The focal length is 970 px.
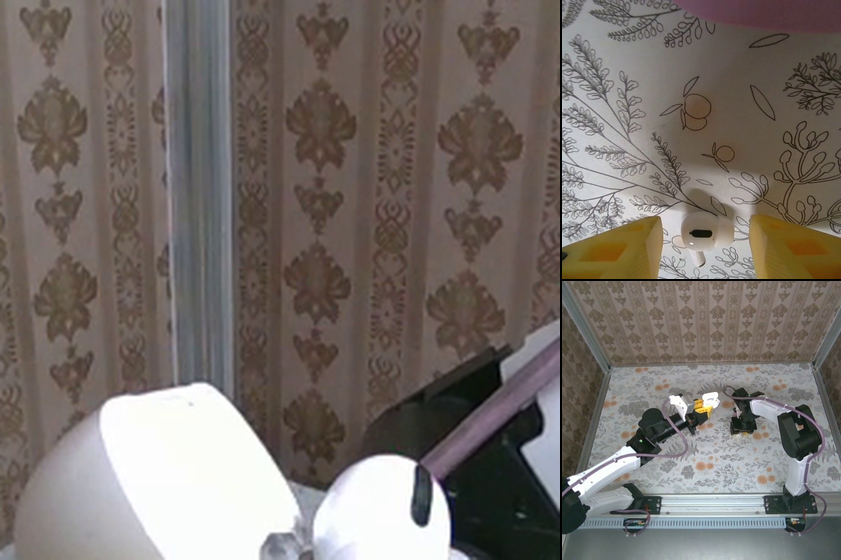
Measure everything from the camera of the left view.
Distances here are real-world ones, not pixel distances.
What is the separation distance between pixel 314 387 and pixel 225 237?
0.515ft

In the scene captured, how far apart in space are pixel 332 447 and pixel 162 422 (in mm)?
820

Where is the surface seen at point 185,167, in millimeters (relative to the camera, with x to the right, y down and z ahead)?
(-81, -96, 872)

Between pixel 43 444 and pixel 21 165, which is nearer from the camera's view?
pixel 21 165

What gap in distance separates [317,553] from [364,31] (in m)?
0.721

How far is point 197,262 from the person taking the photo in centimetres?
89.5

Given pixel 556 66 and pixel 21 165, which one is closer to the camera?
pixel 556 66

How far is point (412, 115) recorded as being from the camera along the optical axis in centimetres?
76.2

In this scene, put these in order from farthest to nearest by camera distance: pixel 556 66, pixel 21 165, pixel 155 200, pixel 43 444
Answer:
pixel 155 200, pixel 43 444, pixel 21 165, pixel 556 66

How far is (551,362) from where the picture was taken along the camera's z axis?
23.7cm

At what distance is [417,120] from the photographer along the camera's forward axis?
29.98 inches

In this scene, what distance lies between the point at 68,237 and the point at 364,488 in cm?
71.9

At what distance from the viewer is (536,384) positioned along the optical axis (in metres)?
0.236

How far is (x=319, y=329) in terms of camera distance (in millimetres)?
860

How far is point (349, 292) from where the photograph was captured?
2.732ft

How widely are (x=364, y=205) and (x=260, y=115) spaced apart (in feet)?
0.403

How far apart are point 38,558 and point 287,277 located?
0.801m

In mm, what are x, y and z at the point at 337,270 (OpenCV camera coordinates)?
(50, -7, 834)

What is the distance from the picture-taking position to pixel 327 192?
0.823 m

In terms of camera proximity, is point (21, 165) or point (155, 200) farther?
point (155, 200)

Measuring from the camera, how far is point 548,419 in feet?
0.748

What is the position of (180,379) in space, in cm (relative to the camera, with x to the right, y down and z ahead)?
(-9.4, 9.6, 93.1)

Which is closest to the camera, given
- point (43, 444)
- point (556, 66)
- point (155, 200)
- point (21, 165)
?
point (556, 66)
